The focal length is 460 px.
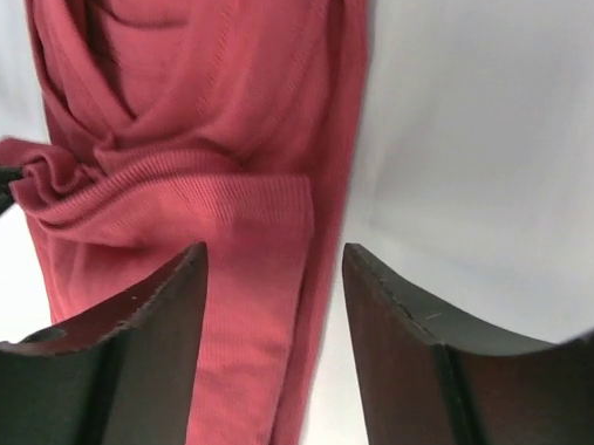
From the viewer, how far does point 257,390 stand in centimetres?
20.2

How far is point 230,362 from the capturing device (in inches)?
7.61

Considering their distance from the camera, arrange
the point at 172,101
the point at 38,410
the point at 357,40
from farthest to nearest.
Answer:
the point at 172,101, the point at 357,40, the point at 38,410

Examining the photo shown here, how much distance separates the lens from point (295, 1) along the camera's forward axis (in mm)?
144

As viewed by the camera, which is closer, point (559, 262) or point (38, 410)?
point (38, 410)

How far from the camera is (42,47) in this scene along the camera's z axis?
8.19 inches

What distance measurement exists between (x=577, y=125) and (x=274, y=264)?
113 mm

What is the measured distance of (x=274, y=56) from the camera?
153mm

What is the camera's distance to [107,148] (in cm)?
20.2

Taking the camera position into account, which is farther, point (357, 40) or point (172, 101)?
point (172, 101)

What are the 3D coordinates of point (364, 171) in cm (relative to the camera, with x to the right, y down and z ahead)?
(2.6, -2.1, 17.7)

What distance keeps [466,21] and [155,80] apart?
0.126 metres

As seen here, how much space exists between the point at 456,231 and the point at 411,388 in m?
0.094

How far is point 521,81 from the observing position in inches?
5.59

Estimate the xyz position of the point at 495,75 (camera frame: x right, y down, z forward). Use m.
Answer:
(0.065, -0.048, 0.145)

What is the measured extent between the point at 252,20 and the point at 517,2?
0.087 metres

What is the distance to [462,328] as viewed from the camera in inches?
3.22
